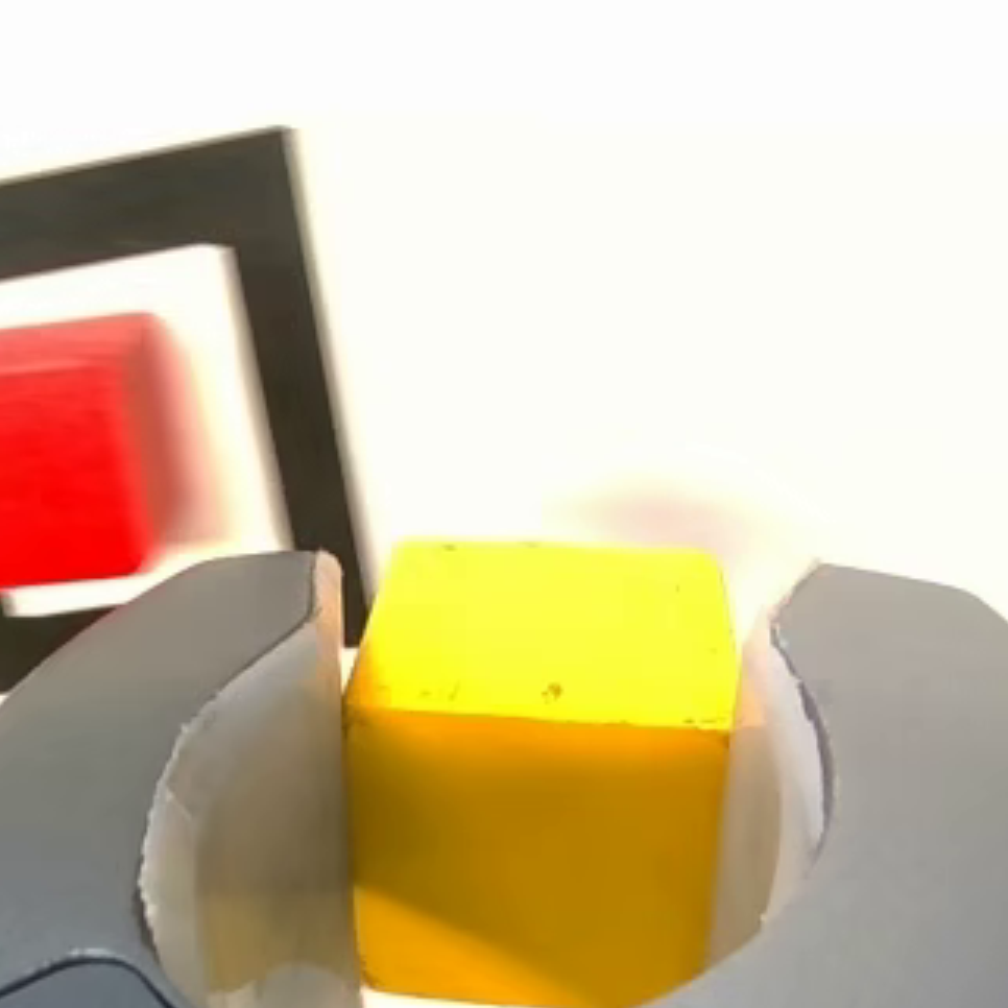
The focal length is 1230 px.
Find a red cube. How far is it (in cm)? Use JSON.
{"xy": [32, 436], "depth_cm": 21.2}
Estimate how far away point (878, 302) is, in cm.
23.0
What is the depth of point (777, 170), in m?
0.221
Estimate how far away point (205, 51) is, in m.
0.218
